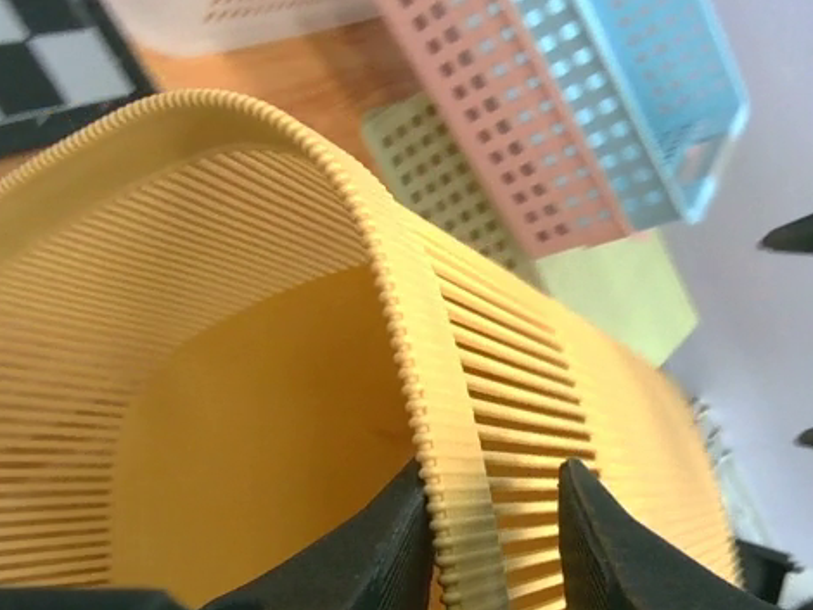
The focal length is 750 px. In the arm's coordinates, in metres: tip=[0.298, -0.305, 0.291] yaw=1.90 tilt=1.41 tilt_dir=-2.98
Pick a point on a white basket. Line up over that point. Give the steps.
White basket: pixel (198, 6)
Where the gripper would land: (495, 470)
Offset right in the picture ≈ -0.024 m
Offset up in the picture ≈ 0.340 m
Picture right, in the arm's axes = (cos(yaw), sin(yaw)) = (cos(1.90), sin(1.90)) = (-0.323, 0.946)
Picture up, in the arm's axes = (-sin(yaw), cos(yaw)) = (-0.946, -0.323)
Move = offset right × picture right + offset up × picture up = -0.024 × (-0.323, 0.946) + 0.340 × (-0.946, -0.323) = (-0.314, -0.133) m
Goal = tip + move = (0.298, -0.305) + (-0.314, -0.133) = (-0.016, -0.438) m
Distance to move = √((-0.314)² + (-0.133)²) = 0.341 m
Lined up to begin with (within 0.02 m)? 0.341 ≥ 0.02, so no
